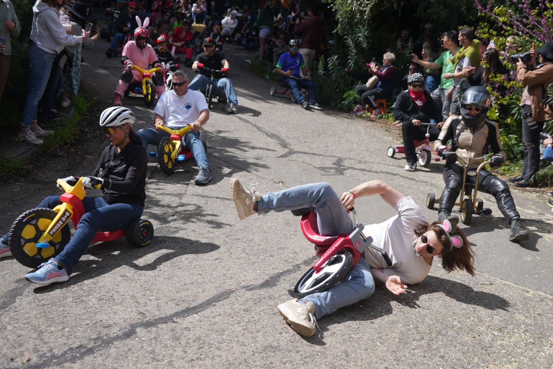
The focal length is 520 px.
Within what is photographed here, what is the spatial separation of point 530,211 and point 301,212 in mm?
3865

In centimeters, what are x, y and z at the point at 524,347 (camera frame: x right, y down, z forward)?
(172, 113, 357)

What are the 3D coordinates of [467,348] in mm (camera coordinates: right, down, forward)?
(1294, 1115, 3496)

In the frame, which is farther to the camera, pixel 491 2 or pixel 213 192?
pixel 491 2

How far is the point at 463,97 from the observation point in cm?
613

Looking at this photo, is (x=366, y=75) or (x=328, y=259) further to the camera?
(x=366, y=75)

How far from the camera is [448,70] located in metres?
9.24

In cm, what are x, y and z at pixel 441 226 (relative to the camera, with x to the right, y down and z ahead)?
(122, 31, 381)

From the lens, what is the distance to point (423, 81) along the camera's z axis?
27.5 ft

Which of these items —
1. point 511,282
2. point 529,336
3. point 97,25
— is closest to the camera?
point 529,336

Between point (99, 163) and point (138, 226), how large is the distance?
0.69m

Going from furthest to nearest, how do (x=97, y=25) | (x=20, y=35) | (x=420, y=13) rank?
1. (x=97, y=25)
2. (x=420, y=13)
3. (x=20, y=35)

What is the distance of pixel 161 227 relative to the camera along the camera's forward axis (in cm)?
528

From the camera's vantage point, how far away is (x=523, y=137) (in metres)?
7.39

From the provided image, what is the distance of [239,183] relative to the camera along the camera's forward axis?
375 centimetres

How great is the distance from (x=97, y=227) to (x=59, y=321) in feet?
3.24

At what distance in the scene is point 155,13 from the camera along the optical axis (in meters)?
17.4

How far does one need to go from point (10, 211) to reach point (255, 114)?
5.97 meters

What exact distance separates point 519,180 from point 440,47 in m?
4.48

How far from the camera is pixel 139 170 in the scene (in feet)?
15.0

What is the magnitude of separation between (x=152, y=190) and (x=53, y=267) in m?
2.46

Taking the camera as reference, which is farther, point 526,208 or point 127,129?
point 526,208

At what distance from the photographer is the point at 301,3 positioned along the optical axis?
15219mm
